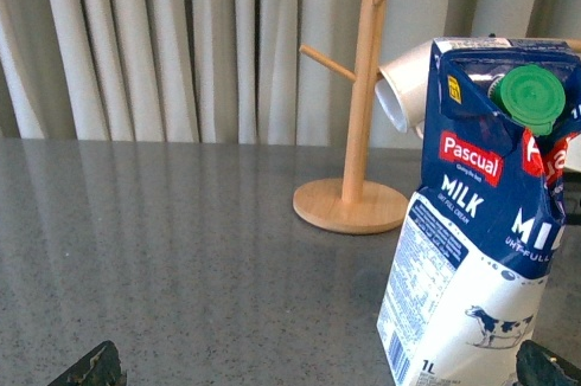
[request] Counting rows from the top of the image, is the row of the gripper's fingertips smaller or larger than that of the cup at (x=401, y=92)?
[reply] The row number is larger for the gripper's fingertips.
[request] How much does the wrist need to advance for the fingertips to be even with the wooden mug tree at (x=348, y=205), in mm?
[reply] About 385 millimetres.
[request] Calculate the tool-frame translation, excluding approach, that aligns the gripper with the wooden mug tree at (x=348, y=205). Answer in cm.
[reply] It's 7.8 centimetres to the right and 14.4 centimetres down in the gripper's frame.
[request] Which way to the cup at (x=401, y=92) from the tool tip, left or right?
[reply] Right, judging by the image.
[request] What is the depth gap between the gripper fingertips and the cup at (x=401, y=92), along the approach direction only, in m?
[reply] Around 0.367 metres forward.
